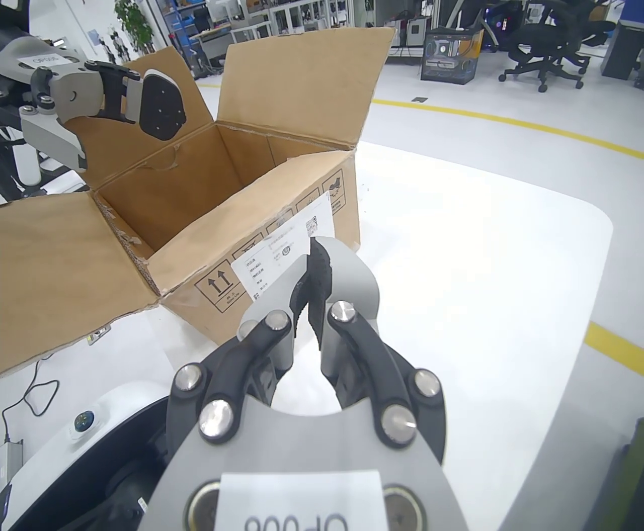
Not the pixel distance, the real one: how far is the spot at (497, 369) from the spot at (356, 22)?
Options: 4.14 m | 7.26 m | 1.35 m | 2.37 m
4.14 m
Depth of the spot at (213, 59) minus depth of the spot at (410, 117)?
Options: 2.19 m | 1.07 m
2.19 m
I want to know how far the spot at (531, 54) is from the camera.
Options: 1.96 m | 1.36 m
1.96 m
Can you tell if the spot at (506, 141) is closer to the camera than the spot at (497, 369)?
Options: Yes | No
No
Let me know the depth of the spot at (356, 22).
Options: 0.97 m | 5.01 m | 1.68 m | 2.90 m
2.90 m
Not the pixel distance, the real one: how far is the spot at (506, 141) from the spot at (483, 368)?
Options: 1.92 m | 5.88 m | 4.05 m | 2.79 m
1.92 m
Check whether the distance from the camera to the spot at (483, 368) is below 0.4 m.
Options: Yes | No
Yes
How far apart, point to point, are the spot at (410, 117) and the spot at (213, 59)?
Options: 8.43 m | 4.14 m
4.14 m
